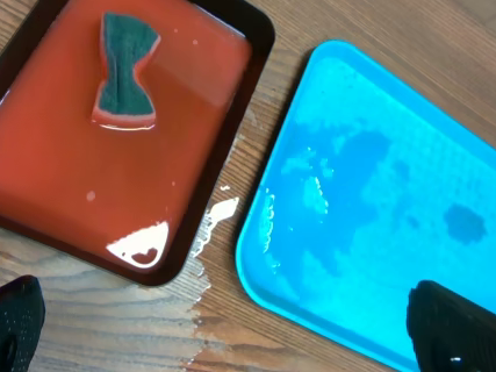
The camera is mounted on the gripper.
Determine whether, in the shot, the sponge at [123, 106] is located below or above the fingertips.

above

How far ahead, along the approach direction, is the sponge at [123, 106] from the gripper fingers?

~8.6 in

